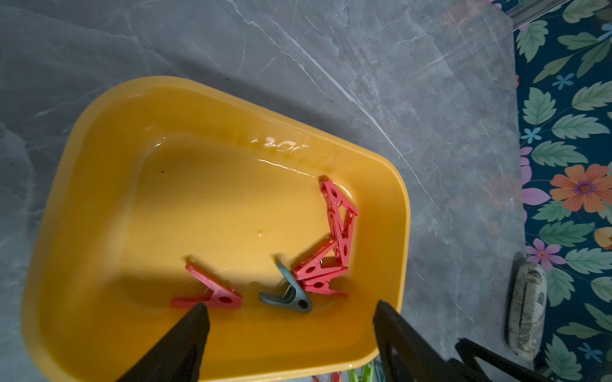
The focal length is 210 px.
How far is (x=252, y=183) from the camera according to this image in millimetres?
202

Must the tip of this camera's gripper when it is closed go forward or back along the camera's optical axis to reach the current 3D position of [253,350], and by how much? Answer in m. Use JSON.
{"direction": "forward", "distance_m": 0.064}

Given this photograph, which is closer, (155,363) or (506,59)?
(155,363)

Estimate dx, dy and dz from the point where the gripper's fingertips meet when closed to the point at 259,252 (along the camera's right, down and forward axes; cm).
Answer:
(-3.5, 0.3, 10.7)

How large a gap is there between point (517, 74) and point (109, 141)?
2.410 ft

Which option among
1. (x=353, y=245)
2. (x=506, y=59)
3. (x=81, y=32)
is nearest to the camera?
(x=81, y=32)

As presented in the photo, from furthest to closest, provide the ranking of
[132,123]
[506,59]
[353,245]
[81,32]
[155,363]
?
[506,59] > [353,245] > [81,32] > [132,123] > [155,363]

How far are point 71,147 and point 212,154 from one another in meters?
0.093

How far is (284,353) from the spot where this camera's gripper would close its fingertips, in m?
0.090

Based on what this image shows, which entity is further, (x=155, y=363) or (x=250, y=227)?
(x=250, y=227)

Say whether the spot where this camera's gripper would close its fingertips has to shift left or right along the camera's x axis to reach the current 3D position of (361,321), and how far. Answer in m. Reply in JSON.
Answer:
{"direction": "right", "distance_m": 0.059}

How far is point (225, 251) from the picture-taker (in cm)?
19.0

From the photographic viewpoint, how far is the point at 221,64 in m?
0.200

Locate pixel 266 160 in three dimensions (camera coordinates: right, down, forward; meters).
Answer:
(-0.029, -0.029, 0.208)

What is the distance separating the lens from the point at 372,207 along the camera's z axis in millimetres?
227

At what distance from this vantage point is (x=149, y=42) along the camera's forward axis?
0.176m

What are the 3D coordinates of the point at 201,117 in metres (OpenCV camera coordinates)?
(-0.068, -0.050, 0.154)

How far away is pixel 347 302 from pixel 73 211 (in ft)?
0.732

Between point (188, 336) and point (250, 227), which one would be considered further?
point (250, 227)

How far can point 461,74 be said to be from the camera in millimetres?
376

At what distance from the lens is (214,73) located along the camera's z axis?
19.7cm

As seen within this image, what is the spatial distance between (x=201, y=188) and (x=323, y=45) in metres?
0.205

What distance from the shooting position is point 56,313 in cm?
10.7

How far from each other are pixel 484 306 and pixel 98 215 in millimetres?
531

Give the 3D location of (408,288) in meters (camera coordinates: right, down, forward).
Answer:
(0.153, 0.123, 0.290)

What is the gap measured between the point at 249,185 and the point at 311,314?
133mm

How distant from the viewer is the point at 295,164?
21.4cm
